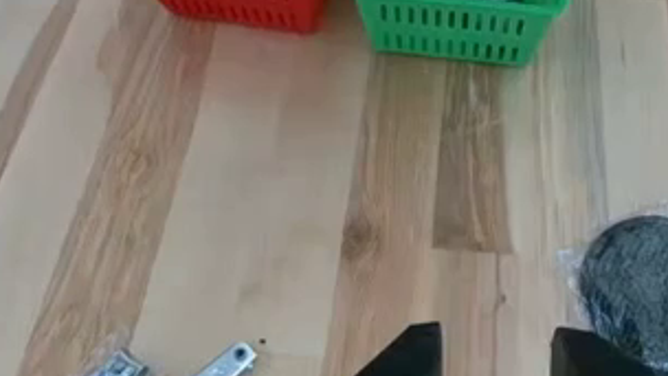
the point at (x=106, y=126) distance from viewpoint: 39.9 centimetres
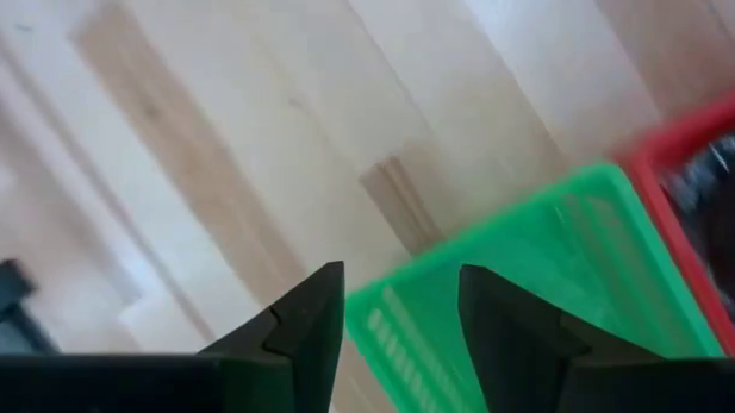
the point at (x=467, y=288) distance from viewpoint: 9.7 centimetres
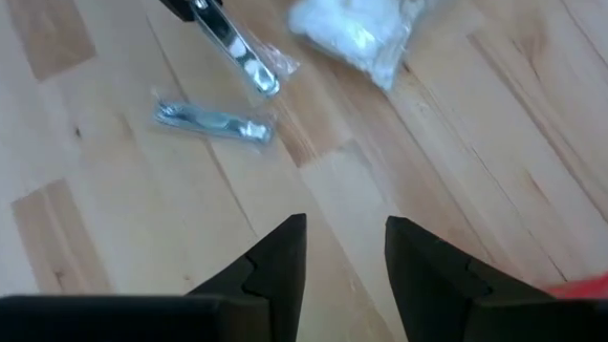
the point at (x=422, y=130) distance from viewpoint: 22.9 centimetres
